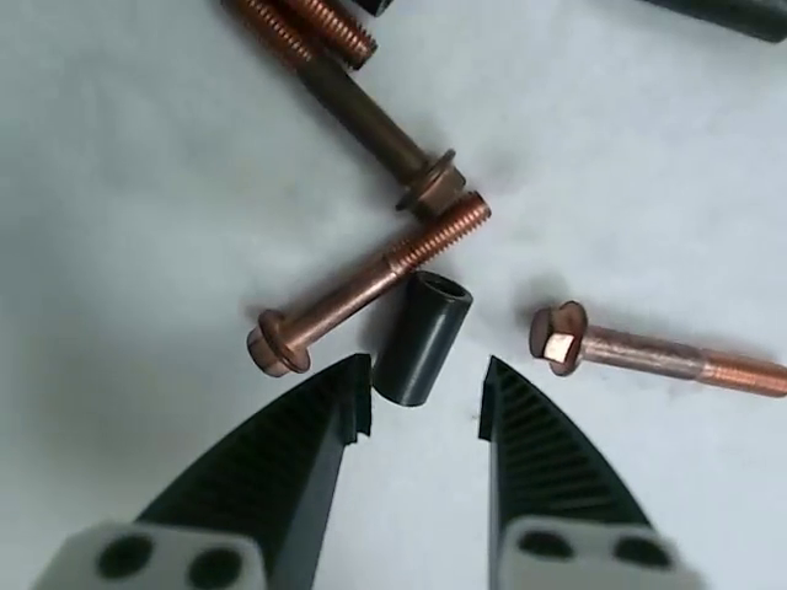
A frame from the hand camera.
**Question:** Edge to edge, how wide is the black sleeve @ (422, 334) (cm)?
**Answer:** 1.6

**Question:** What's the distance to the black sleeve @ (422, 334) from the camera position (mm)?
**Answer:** 142

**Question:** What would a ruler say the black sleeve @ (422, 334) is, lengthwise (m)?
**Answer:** 0.036

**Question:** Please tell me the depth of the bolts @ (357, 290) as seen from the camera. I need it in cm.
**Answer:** 14.4

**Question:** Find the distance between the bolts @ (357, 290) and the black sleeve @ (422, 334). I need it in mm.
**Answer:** 20

